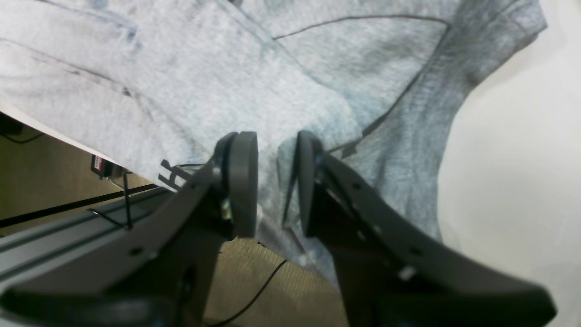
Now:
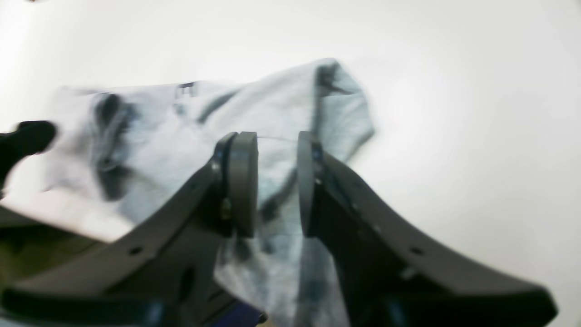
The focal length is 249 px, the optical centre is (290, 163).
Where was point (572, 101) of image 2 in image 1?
out of view
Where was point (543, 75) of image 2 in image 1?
out of view
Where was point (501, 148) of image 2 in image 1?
out of view
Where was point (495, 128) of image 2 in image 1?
out of view
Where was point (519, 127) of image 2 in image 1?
out of view
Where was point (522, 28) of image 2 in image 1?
out of view
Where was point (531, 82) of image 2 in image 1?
out of view
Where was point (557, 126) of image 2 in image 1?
out of view
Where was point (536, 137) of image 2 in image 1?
out of view
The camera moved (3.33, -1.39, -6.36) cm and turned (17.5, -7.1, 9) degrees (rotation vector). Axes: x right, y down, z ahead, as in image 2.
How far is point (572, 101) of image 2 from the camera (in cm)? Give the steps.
In image 1: out of view, so can't triangulate
Depth ≈ 15.9 cm
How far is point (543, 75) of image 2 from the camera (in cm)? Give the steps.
In image 1: out of view, so can't triangulate
Depth ≈ 16.7 cm
